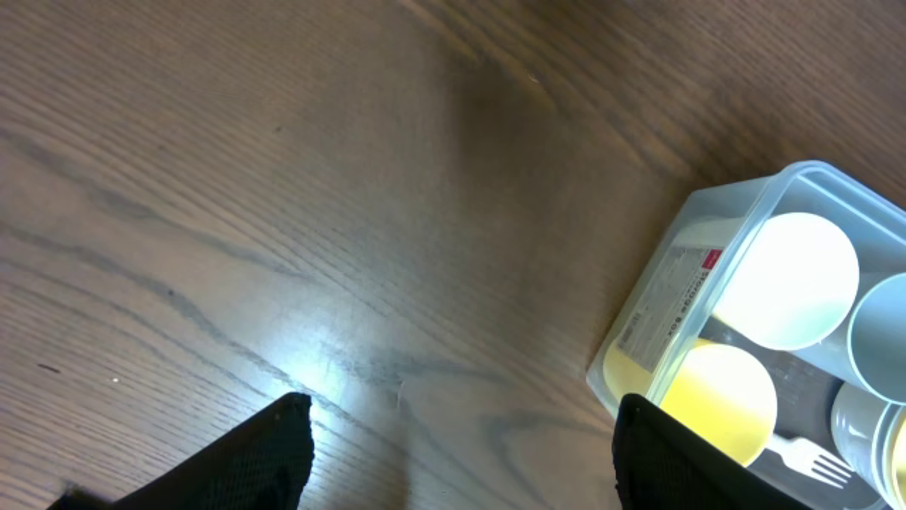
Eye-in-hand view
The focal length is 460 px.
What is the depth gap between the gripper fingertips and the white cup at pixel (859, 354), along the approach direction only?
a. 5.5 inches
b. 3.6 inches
a

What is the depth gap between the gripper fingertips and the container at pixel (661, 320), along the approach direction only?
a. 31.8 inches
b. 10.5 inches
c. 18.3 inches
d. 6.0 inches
d

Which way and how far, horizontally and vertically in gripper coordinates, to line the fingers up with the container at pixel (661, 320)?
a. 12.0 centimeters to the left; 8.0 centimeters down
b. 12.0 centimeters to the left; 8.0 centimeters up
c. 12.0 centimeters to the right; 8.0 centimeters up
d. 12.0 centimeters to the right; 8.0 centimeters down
d

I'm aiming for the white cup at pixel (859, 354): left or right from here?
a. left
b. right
b

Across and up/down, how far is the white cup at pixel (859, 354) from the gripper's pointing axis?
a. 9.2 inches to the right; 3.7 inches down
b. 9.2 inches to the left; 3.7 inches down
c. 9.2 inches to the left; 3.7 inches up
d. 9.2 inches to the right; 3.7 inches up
a

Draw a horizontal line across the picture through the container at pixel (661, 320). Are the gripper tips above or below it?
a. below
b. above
a

